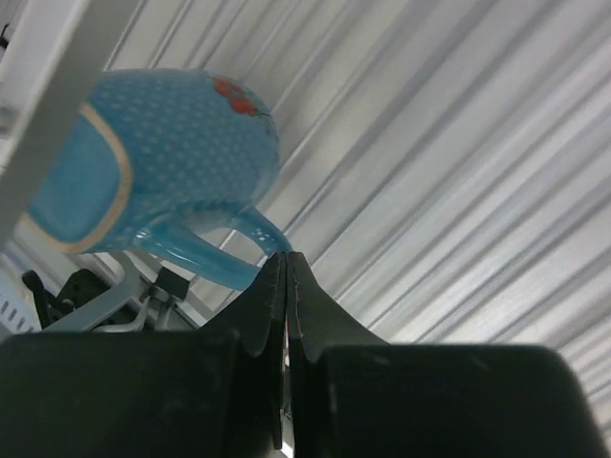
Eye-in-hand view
* **the blue mug axial distance ahead of gripper:** 24 millimeters.
* **the blue mug lateral side relative to the gripper:** Left.
